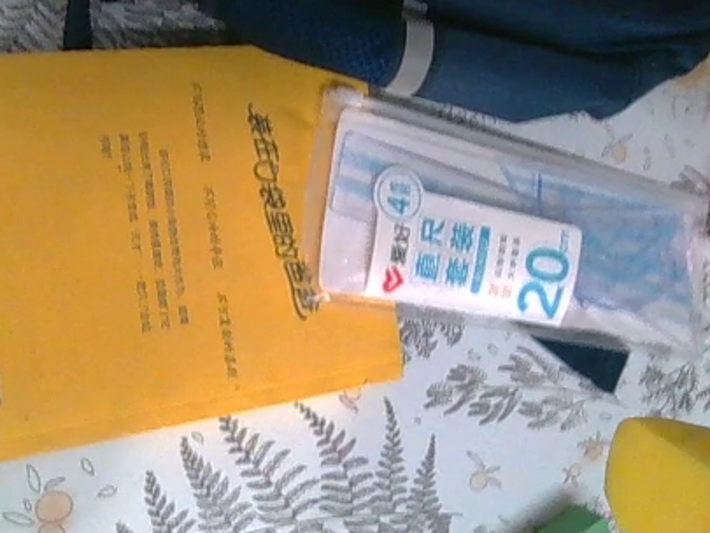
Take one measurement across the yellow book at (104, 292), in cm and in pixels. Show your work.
Actual size ≈ 14.1 cm
Edge pixels: (86, 52), (115, 435)
Size in pixels = √((115 - 86)² + (435 - 52)²) = 384 px
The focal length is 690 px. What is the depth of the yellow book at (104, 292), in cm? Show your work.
Distance from the camera = focal length × actual size / size in pixels = 690 × 14.1 / 384 = 25.3 cm
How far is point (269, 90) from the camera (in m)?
0.277
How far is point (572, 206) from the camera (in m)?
0.321
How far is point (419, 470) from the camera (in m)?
0.293
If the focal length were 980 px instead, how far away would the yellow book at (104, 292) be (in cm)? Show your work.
Distance from the camera = focal length × actual size / size in pixels = 980 × 14.1 / 384 = 36.0 cm
